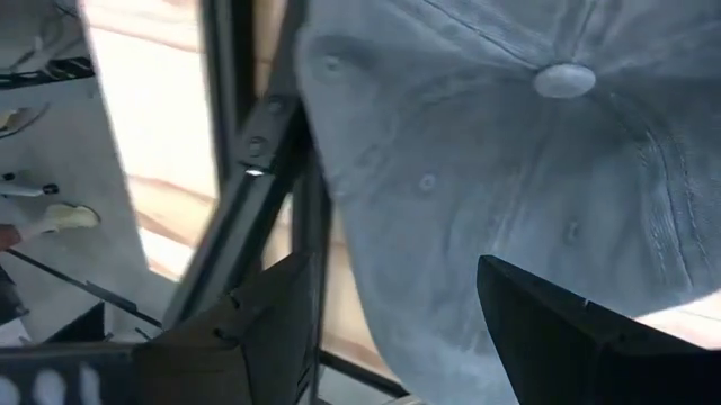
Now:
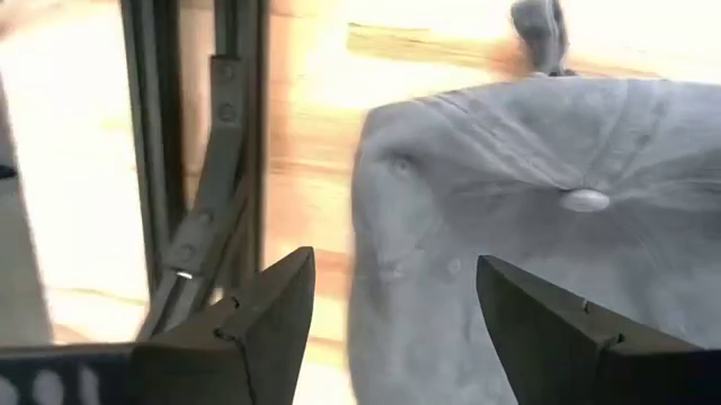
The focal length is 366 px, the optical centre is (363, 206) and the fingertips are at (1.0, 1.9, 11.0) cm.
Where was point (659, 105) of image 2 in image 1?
out of view
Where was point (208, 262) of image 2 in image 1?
[280, 158]
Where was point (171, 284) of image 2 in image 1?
[241, 180]
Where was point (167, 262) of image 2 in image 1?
[236, 157]
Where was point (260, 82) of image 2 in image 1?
out of view
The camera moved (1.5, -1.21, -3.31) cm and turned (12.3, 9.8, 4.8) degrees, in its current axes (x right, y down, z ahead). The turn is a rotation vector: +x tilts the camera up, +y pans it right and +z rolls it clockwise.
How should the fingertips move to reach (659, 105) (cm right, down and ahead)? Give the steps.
Same point in image 1: out of view, so can't triangulate
Depth by eye ~ 16.8 cm
Right of the camera ~ 13.8 cm
Down from the camera ~ -4.7 cm
Offset = (right, down, depth) - fingertips = (13.8, -4.7, 16.8) - (1.0, 1.9, 11.0) = (12.8, -6.6, 5.8) cm
Between the fingers? no
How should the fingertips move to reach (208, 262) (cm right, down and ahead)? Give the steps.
Same point in image 1: (280, 158)
Lens distortion: small
With the camera's turn undone = (280, 158) rotated by (-12.3, -9.8, -4.8) degrees = (210, 247)
Shift in y = 247 - 262 = -15 px
Pixels from centre = 247 - 206 = 41 px
Depth = (focal length * move down - pixels from centre * move ahead) / shift = (366 * (-1.21) - 41 * (-3.31)) / (-15) = (-442.86 - (-135.71)) / (-15) = -307.15 / (-15) = 20.5 cm
Right of the camera = (x - centre x) * depth / focal length = (208 - 363) * 20.5 / 366 = -8.7 cm
Down from the camera = (y - centre y) * depth / focal length = (262 - 206) * 20.5 / 366 = 3.1 cm
Offset = (right, down, depth) - fingertips = (-8.7, 3.1, 20.5) - (1.0, 1.9, 11.0) = (-9.7, 1.2, 9.5) cm
Between the fingers? no
